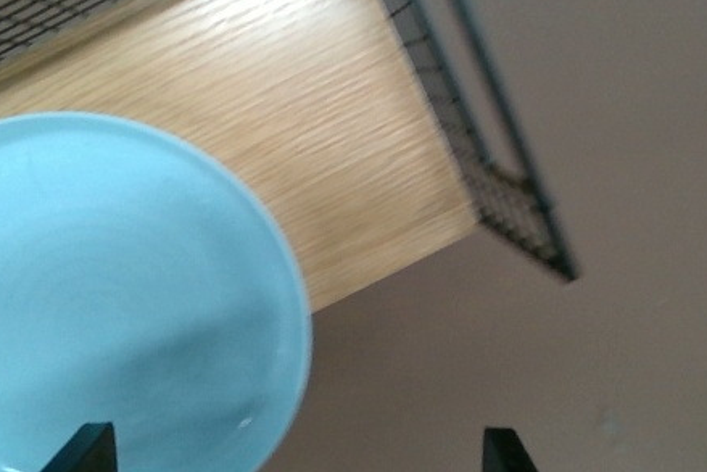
[INFO] the light-blue plate at column 65, row 269 distance from fingertips (cm): 13.3
